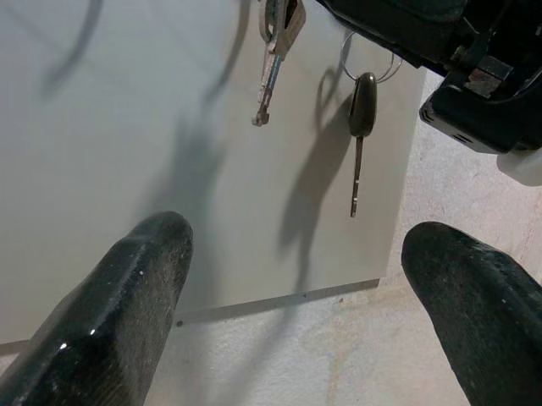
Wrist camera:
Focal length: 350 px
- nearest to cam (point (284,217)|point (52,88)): point (52,88)
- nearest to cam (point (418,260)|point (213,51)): point (418,260)
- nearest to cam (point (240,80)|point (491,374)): point (491,374)
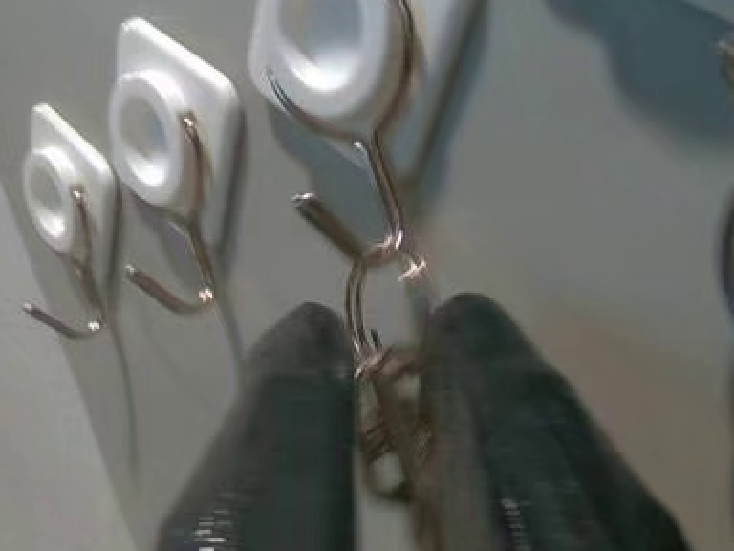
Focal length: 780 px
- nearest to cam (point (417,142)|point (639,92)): point (639,92)
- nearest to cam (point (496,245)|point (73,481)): point (496,245)
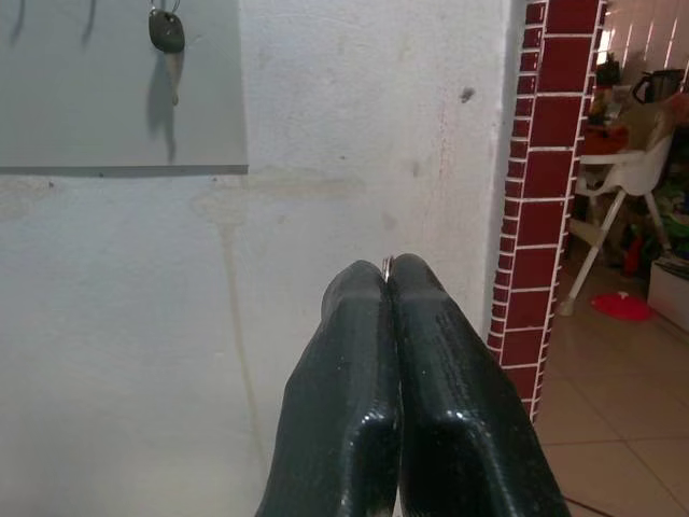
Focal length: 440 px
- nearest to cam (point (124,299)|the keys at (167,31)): keys at (167,31)
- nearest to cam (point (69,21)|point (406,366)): point (406,366)
